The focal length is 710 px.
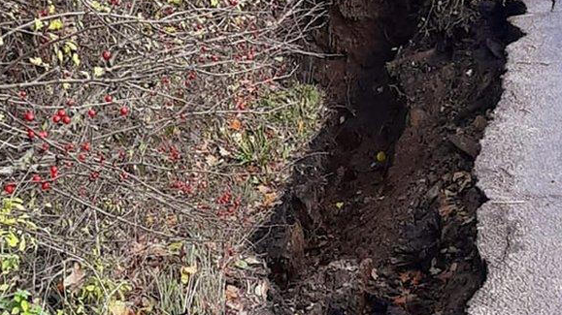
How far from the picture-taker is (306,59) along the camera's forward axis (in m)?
6.02

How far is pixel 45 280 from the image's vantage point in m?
2.54

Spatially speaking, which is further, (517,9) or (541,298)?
(517,9)

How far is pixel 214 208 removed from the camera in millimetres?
3567

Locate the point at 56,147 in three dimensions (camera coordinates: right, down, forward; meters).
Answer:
(-0.69, -0.03, 2.16)

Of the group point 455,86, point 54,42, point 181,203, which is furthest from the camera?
point 455,86

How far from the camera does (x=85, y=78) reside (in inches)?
93.6

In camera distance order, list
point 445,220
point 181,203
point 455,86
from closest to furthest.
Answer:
point 181,203 → point 445,220 → point 455,86

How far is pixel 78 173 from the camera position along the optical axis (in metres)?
2.52

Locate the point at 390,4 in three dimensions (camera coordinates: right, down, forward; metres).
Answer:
(0.90, -1.27, 6.03)

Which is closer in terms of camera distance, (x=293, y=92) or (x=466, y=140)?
(x=466, y=140)

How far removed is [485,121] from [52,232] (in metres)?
2.45

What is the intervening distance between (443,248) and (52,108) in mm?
1962

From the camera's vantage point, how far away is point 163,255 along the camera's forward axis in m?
3.08

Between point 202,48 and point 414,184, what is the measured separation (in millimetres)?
1591

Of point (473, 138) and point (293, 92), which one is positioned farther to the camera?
point (293, 92)

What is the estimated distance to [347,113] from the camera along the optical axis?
5895 mm

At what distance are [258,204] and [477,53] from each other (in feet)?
5.89

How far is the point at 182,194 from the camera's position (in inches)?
134

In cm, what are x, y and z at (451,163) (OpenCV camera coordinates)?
(92, 3, 389)

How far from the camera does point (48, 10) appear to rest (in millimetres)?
2905

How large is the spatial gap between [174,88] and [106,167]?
1256mm

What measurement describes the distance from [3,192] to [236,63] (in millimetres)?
1315
